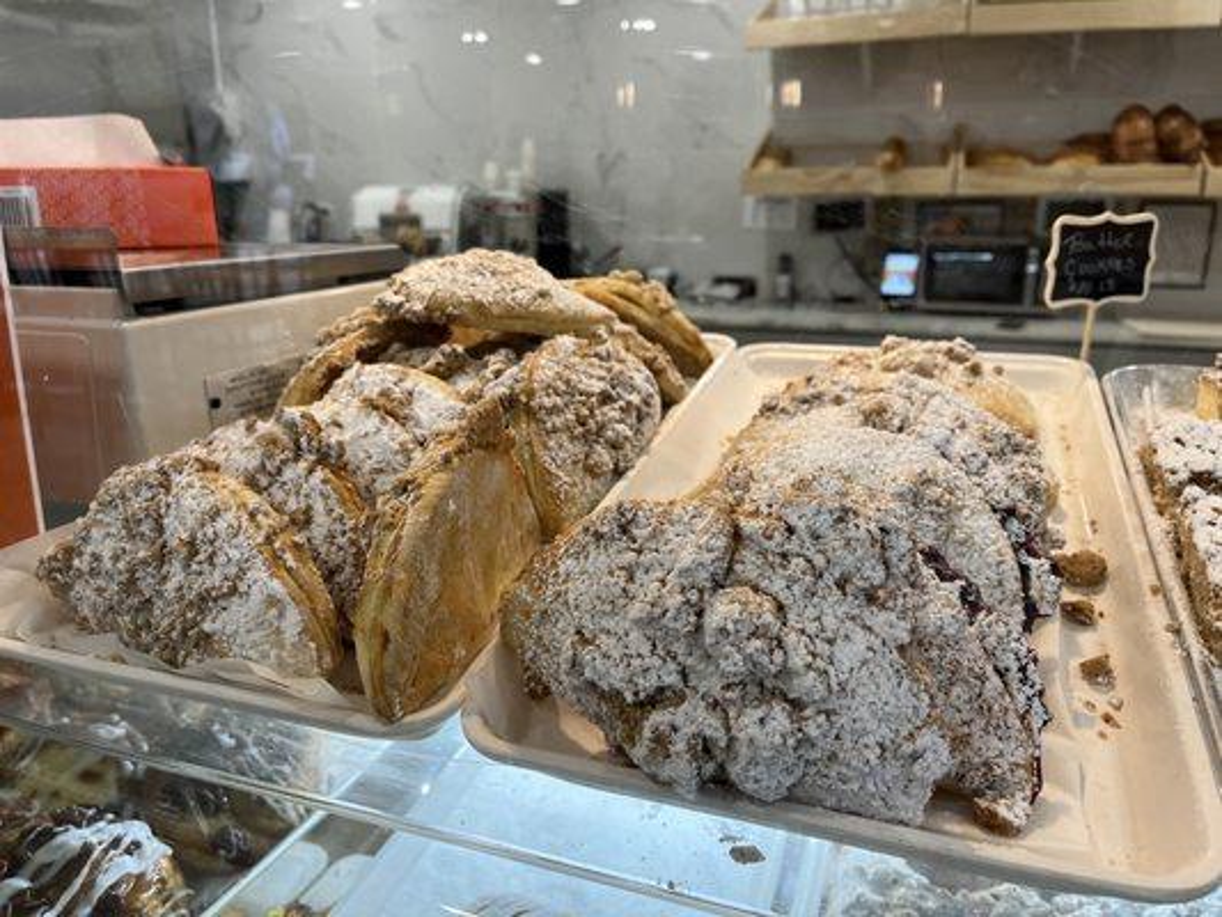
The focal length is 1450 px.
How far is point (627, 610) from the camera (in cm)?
47.7
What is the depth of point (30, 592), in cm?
57.8
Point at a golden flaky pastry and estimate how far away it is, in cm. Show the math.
Position in the image: (443, 565)
Edges: (384, 716), (500, 409)
Size in the image = sqrt((500 - 384)**2 + (716 - 409)**2) = 328 px
Actual size ~ 11.6 cm
Distance from the camera = focal length * actual size / size in the image = 1450 * 11.6 / 328 = 51.3 cm
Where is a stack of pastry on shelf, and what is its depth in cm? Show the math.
Position in the image: (388, 480)
Edges: (95, 631), (682, 315)
Size in the image = sqrt((682 - 95)**2 + (631 - 315)**2) = 667 px
Actual size ~ 25.5 cm
Distance from the camera = focal length * actual size / size in the image = 1450 * 25.5 / 667 = 55.4 cm
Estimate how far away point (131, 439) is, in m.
0.628
